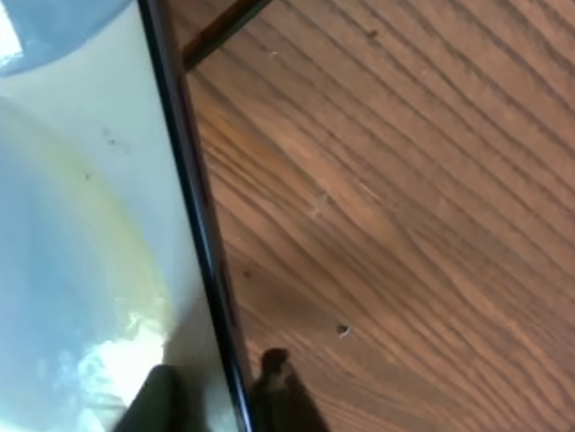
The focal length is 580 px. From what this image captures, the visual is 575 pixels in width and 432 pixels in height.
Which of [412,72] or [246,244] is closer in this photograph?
[412,72]

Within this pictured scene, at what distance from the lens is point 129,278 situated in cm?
7.9

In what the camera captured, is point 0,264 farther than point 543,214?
No

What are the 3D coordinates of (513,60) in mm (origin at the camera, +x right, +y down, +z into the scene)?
(72, -51, 198)

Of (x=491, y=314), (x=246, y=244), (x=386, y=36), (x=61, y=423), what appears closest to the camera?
(x=61, y=423)

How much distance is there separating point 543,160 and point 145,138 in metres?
0.192

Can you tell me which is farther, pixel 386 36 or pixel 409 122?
pixel 409 122

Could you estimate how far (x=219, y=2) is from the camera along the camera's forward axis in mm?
167

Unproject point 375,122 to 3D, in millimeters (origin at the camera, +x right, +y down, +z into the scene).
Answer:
(29, -32, 204)

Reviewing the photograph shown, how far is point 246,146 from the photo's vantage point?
0.200 meters

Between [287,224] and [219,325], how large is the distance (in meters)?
0.145

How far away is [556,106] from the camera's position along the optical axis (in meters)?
0.213

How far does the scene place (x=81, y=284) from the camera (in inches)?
3.14

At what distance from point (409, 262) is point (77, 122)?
0.197m

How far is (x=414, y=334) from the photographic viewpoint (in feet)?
0.929

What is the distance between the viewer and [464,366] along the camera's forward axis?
30.5 cm

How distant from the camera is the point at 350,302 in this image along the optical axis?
261mm

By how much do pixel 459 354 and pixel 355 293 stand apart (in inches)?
2.93

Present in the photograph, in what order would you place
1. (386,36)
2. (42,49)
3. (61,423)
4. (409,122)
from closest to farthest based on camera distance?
(42,49) → (61,423) → (386,36) → (409,122)

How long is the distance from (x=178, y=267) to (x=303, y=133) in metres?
0.130

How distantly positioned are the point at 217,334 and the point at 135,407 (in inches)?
0.59

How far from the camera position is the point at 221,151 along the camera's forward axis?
200mm

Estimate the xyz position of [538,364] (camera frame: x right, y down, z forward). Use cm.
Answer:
(12.4, 7.4, 31.5)
